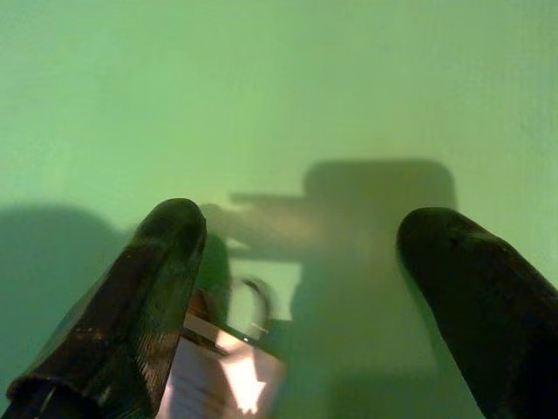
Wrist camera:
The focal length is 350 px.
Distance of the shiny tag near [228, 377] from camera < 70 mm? no
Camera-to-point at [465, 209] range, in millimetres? 102
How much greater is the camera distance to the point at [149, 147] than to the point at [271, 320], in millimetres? 22
